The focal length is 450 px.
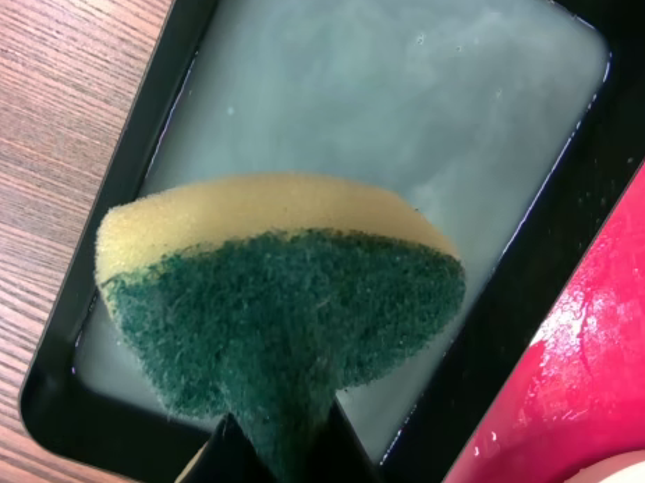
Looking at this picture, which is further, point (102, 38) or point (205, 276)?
point (102, 38)

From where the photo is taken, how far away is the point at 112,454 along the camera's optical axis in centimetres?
19.2

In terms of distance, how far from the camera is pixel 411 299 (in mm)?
84

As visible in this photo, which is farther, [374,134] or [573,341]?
[573,341]

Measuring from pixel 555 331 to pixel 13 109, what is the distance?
0.281 meters

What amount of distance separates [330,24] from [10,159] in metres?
0.150

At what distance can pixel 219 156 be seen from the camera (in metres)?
0.198

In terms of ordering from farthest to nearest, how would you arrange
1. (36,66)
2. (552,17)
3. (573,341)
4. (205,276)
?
(573,341) → (552,17) → (36,66) → (205,276)

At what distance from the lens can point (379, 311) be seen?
0.082 m

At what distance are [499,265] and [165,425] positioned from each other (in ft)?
0.603

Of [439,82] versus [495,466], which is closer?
[439,82]

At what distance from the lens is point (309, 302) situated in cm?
7.4

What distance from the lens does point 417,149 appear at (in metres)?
0.211

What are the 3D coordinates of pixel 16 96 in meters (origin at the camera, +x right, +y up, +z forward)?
(-0.129, 0.061, 0.180)

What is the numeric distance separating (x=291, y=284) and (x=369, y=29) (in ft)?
0.525

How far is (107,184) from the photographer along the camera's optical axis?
0.522 ft

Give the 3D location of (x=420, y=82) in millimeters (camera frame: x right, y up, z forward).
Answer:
(43, 71, 204)

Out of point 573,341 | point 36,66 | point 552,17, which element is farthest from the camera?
point 573,341

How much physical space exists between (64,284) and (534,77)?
0.218m

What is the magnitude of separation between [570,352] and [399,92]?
0.167 m

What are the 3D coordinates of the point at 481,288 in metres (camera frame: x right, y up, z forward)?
(0.078, -0.024, 0.230)

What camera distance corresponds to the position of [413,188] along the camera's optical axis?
0.215 m

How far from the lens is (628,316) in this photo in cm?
25.2
